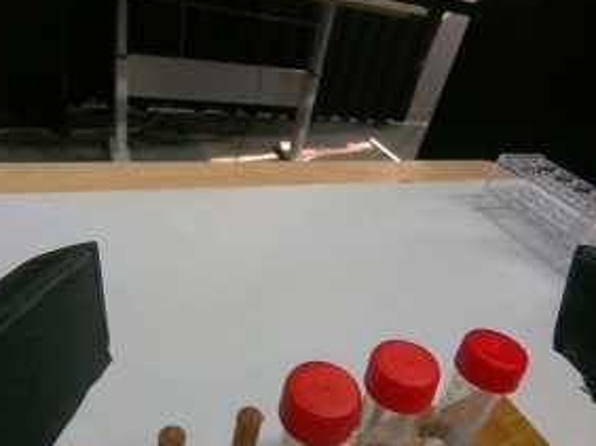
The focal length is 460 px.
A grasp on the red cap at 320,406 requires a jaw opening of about 20 mm.
